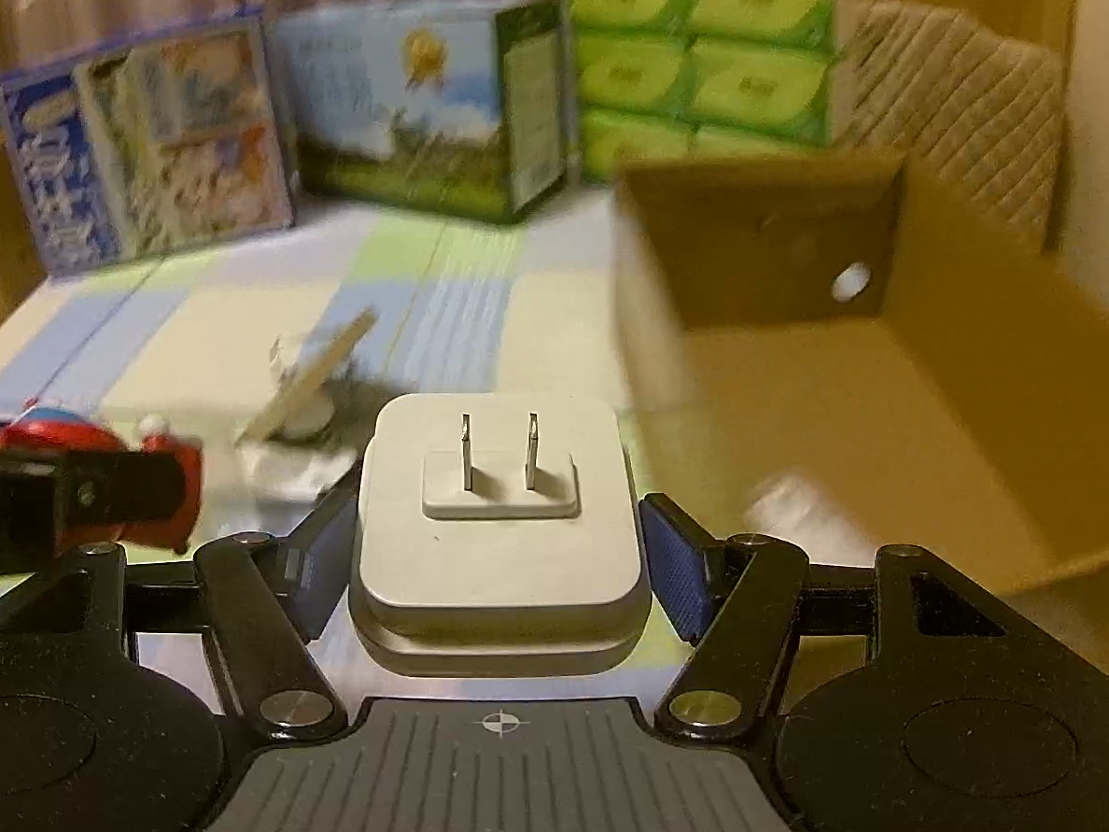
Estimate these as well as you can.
object width the white plug adapter (inches):
1.9
depth reading for the white plug adapter (inches):
4.7
the cardboard box seen at (431,105) depth estimate (inches):
23.4
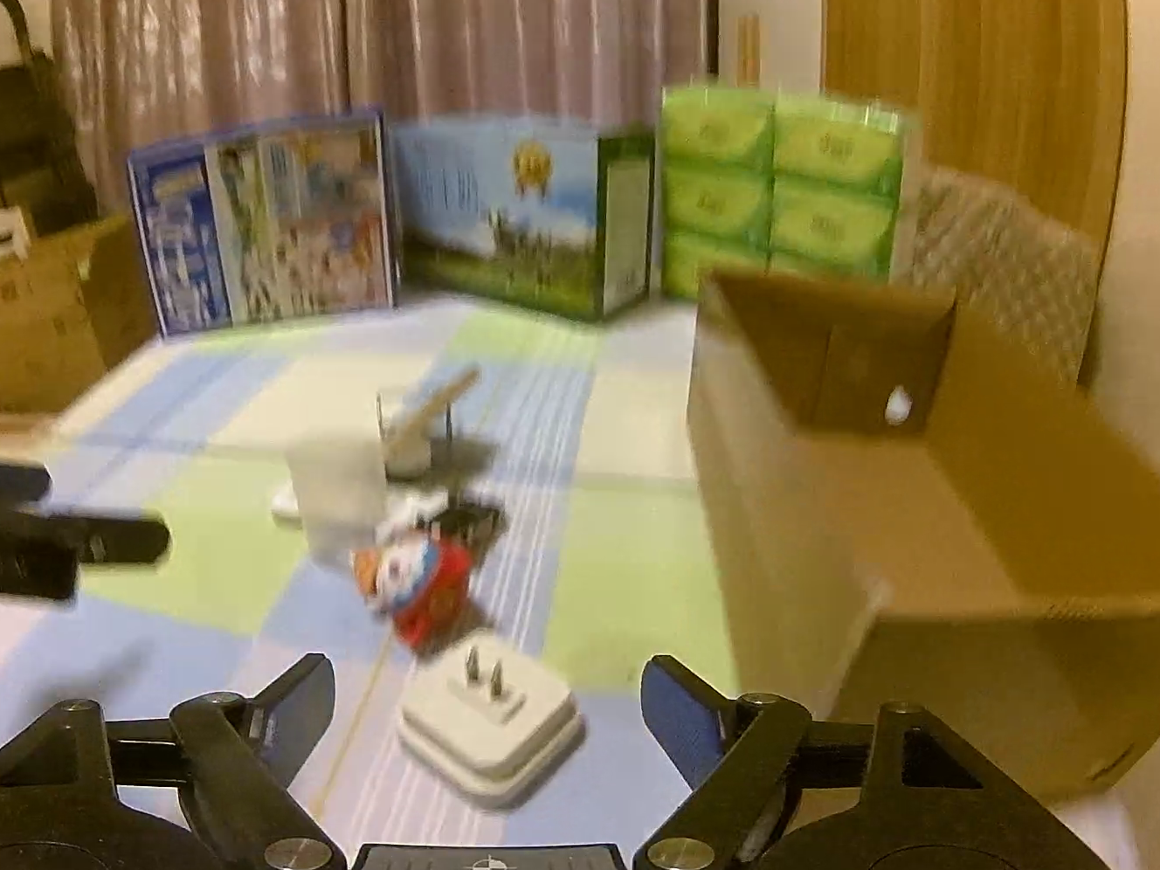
object width the white plug seen at (487,715) (inches):
2.6
depth reading for the white plug seen at (487,715) (inches):
9.7
the big brown cardboard box seen at (982,558) depth estimate (inches):
13.2
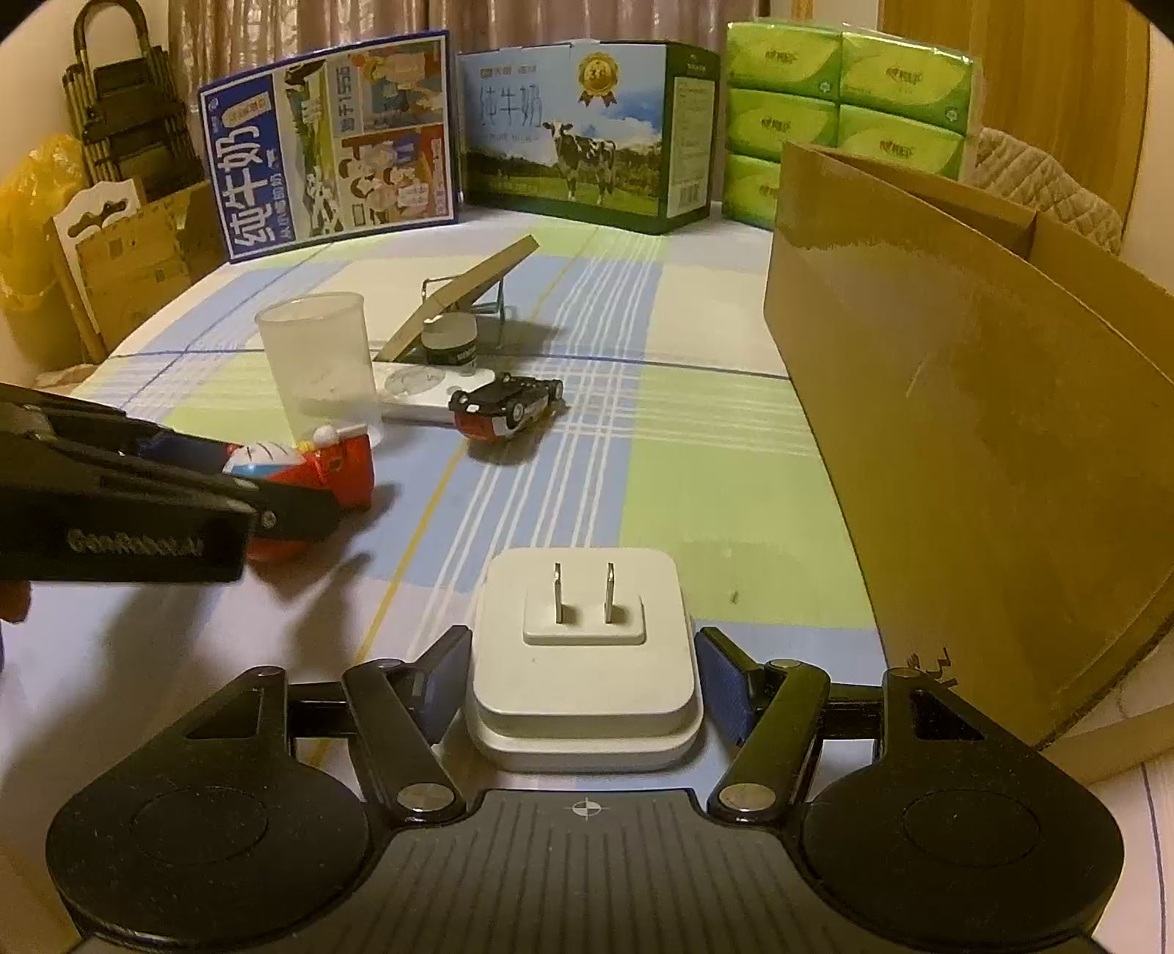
depth reading for the cardboard box seen at (588,130) (inches):
17.4
the black toy car depth estimate (inches):
8.7
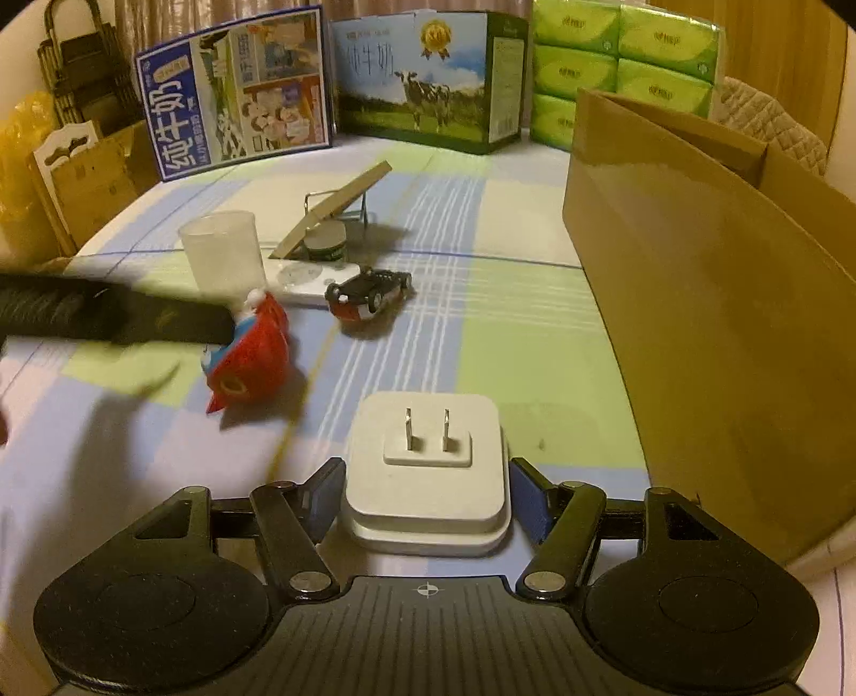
depth reading for the white plug adapter seen at (426,486) (inches):
4.7
the black toy car depth estimate (inches):
8.4
